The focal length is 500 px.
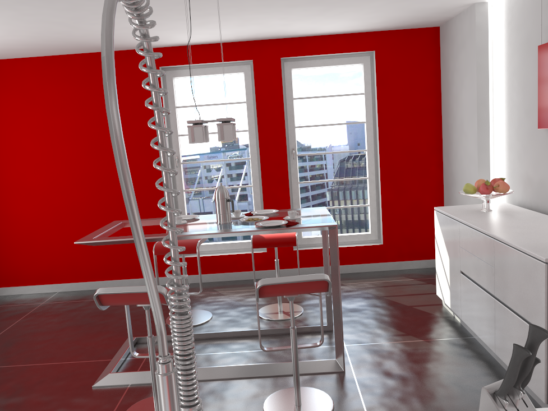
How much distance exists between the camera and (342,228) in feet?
18.6

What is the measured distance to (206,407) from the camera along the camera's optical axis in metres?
3.00

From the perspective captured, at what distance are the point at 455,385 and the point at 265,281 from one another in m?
1.43

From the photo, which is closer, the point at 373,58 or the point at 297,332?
the point at 297,332

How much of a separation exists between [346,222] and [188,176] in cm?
186

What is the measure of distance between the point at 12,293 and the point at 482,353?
194 inches

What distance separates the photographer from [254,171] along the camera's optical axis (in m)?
5.56

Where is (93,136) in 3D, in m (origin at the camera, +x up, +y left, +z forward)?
(0.75, 1.97, 5.42)

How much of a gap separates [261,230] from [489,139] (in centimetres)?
249

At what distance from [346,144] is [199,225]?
8.36 ft

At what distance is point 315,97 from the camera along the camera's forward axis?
17.9 ft

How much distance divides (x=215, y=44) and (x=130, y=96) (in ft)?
3.51

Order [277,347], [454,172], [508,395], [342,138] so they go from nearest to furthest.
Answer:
[508,395], [277,347], [454,172], [342,138]

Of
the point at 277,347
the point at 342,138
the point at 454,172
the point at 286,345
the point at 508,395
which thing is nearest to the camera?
the point at 508,395

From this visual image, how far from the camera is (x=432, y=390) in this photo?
3.02m

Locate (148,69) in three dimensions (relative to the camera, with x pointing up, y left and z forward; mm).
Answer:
(183, 168, 667)

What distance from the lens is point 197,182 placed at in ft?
18.4

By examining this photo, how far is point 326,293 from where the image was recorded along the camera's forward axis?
273cm

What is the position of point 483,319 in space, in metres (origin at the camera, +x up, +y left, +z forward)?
(-0.77, -1.42, 3.38)

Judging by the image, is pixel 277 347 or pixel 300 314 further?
pixel 300 314

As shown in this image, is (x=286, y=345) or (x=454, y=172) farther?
(x=454, y=172)

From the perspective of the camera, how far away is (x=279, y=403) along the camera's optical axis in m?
2.97

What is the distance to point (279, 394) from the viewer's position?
10.1ft
